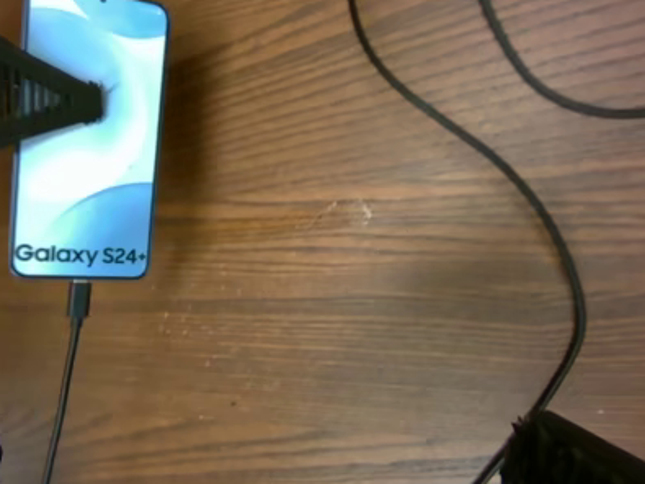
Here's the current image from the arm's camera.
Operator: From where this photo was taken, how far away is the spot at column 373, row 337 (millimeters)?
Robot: 349 millimeters
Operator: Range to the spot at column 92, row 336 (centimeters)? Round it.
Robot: 41 centimeters
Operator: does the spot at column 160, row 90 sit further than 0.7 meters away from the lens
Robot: no
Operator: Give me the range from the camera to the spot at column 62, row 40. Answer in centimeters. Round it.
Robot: 27 centimeters
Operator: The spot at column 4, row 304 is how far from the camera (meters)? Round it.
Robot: 0.43 meters
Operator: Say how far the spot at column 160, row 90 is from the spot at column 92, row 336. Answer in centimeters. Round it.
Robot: 22 centimeters
